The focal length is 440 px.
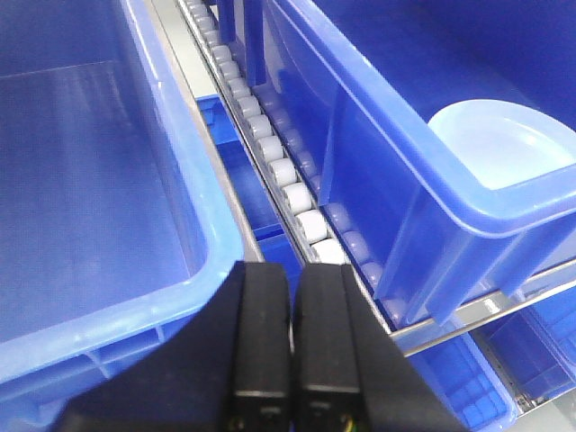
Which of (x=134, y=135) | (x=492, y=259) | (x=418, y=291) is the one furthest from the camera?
(x=134, y=135)

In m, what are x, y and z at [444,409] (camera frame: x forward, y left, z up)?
(0.068, -0.025, -0.032)

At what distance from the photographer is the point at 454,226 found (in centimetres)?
22.5

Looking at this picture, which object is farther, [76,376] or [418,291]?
[418,291]

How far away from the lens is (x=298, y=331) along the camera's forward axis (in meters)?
0.09

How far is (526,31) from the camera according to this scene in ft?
1.76

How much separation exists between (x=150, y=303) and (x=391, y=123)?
0.487ft

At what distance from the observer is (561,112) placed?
1.706ft

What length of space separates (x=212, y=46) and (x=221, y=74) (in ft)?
0.19

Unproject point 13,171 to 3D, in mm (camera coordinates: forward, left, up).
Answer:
(448, 265, 25)

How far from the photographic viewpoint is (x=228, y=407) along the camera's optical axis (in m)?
0.07

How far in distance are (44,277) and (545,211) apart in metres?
0.36

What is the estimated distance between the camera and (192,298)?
190 mm

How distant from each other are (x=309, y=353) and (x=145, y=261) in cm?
32.3

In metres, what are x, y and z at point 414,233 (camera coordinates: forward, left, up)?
(0.279, -0.086, -0.023)

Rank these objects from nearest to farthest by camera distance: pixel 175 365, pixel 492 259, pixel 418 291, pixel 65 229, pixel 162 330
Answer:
pixel 175 365 < pixel 162 330 < pixel 492 259 < pixel 418 291 < pixel 65 229

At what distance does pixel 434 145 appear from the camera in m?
0.22

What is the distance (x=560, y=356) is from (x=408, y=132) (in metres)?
0.76

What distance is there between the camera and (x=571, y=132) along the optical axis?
0.45 meters

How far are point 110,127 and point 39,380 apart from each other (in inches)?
13.39

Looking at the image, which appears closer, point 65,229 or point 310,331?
point 310,331

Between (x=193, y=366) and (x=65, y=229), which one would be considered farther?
(x=65, y=229)

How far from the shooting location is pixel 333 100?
309 millimetres
